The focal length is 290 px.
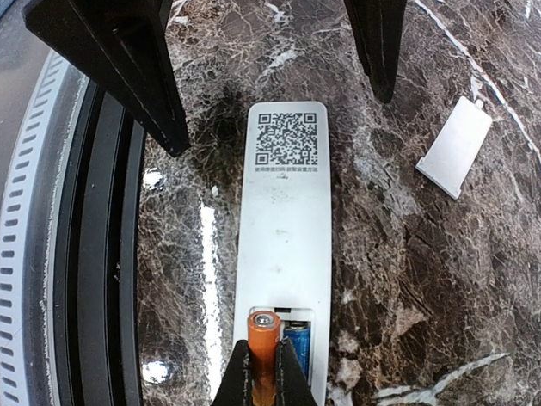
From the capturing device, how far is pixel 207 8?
0.186m

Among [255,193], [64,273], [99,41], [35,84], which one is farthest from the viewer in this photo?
[35,84]

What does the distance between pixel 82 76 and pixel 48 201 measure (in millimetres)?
98

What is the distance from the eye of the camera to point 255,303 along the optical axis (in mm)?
102

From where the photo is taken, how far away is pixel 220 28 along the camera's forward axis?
0.176m

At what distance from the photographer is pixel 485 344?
4.08 inches

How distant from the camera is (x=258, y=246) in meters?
0.108

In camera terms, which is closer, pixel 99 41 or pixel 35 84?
pixel 99 41

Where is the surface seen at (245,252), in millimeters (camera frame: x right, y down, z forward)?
(-9, 18, 108)

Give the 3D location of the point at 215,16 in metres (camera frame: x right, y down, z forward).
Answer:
(-0.039, -0.135, 0.181)

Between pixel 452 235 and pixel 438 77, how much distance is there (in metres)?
0.096

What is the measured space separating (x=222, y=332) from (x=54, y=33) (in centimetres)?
12.9

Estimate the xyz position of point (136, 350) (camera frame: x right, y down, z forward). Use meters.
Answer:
(-0.064, 0.071, 0.120)

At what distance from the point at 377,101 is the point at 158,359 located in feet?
0.562

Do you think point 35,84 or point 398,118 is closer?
point 398,118

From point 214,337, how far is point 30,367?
126mm

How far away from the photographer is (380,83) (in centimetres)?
8.9

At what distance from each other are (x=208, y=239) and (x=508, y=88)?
21.0cm

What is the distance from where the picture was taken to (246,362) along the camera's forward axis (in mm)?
77

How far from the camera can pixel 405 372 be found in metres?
0.106

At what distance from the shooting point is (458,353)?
10.5cm

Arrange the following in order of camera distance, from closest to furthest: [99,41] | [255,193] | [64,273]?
[99,41] → [255,193] → [64,273]
